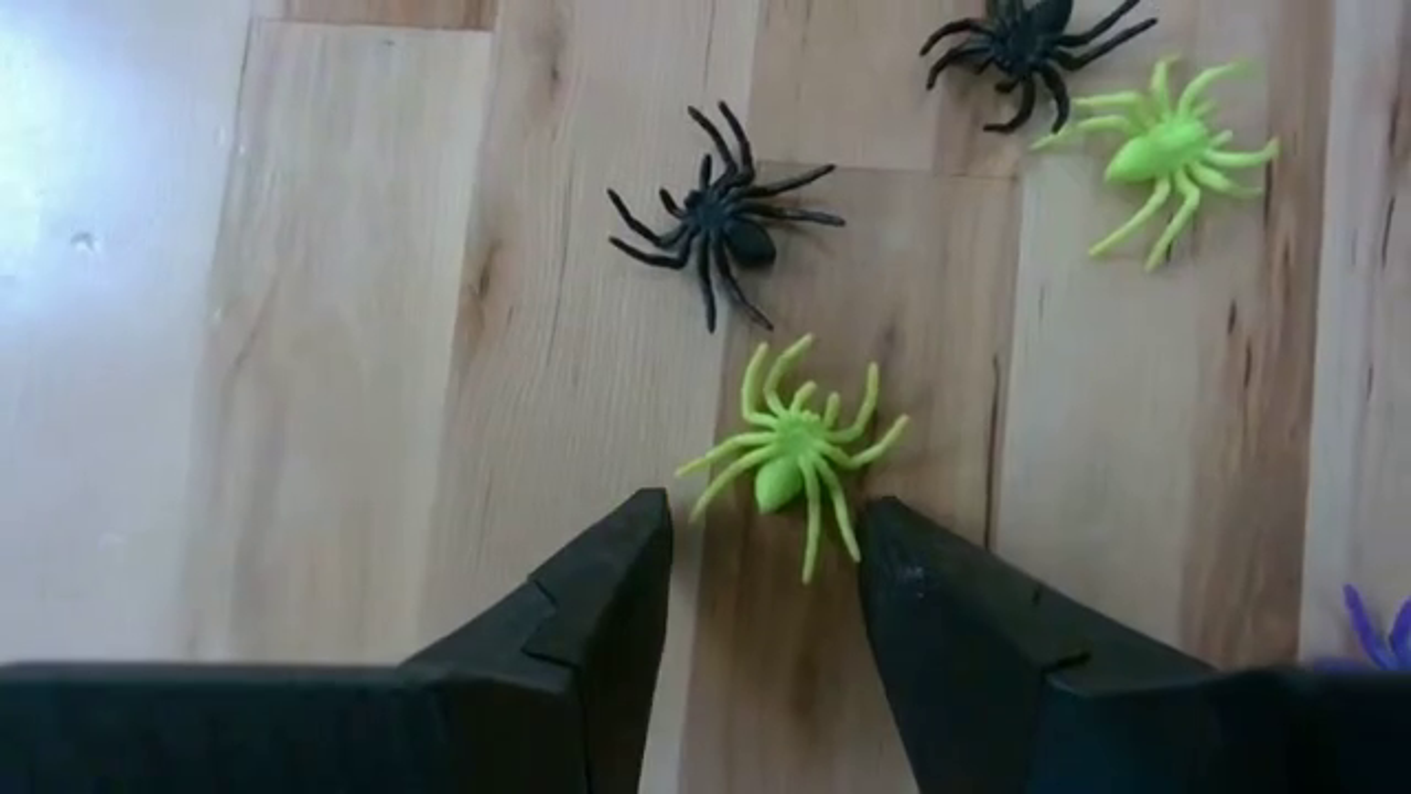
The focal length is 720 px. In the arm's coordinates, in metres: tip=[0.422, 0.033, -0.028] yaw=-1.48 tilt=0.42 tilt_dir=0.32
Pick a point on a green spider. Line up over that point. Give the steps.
Green spider: at (796, 453)
Going straight down, the gripper lands at: (776, 527)
Gap right in the image: about 0.003 m
Gap up in the image: about 0.011 m
Image right, in the arm's axes = (cos(yaw), sin(yaw)) = (cos(-1.48), sin(-1.48)) = (0.091, -0.996)
Image up, in the arm's axes = (-sin(yaw), cos(yaw)) = (0.996, 0.091)
Move = gap right * image right + gap up * image up = 0.003 * (0.091, -0.996) + 0.011 * (0.996, 0.091) = (0.011, -0.002) m
Target = tip + move = (0.422, 0.033) + (0.011, -0.002) = (0.433, 0.031) m
Distance to move = sqrt(0.011^2 + (-0.002)^2) = 0.011 m
Lined up before moving (within 0.02 m)? 0.011 < 0.02, so yes
